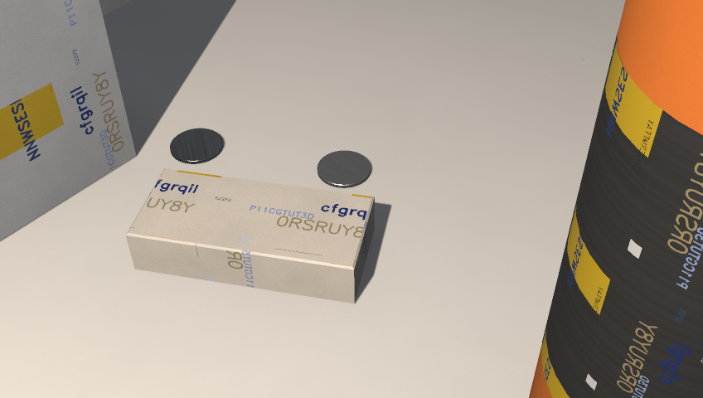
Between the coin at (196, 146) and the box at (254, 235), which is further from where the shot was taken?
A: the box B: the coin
B: the coin

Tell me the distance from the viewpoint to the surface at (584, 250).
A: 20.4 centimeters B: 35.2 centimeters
A: 20.4 centimeters

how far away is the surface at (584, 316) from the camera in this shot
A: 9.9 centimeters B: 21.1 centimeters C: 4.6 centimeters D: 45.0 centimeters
B: 21.1 centimeters

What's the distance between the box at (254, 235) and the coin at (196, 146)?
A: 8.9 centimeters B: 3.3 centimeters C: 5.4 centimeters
A: 8.9 centimeters

